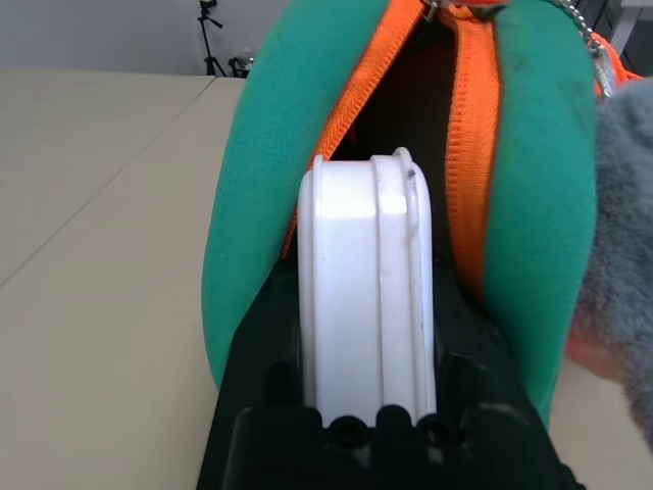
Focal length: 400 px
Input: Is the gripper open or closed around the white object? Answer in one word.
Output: Closed
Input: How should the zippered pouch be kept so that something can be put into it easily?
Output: Hold its opening wide apart
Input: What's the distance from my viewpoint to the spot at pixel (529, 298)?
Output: approx. 3.5 in
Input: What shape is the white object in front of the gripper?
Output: It is a boxy shape with rounded corners and a raised rim along one side.
